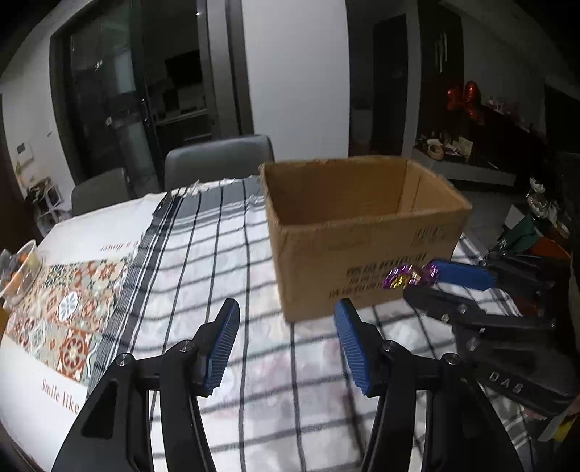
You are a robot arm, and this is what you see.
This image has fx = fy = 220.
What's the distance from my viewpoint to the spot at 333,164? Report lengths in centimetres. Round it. 28 cm from the camera.
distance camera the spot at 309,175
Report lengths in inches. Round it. Maybe 11 in.
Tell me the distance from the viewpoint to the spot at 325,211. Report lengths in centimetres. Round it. Depth: 33 cm.
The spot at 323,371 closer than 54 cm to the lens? yes
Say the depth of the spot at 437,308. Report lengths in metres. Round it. Somewhere near 0.11 m.
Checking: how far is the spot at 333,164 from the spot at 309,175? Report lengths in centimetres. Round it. They're about 4 cm apart.
